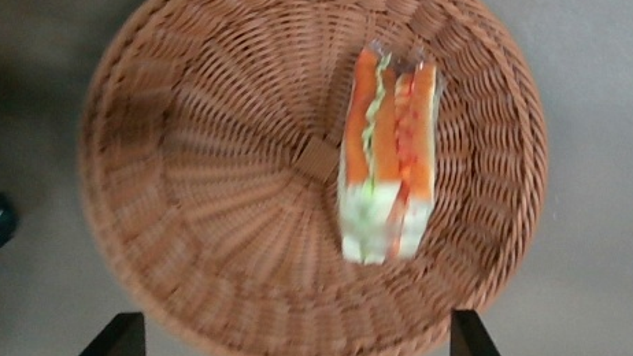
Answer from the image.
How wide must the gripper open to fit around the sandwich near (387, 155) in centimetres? roughly 4.7 cm
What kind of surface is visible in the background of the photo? It is a plain, smooth grey surface.
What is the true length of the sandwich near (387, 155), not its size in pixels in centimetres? roughly 12.8 cm
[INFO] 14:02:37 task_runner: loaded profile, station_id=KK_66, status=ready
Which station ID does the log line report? KK_66
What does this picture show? A packaged sandwich with green and red fillings lies in a round brown wicker basket, with two dark gripper tips at the bottom edge of the view.
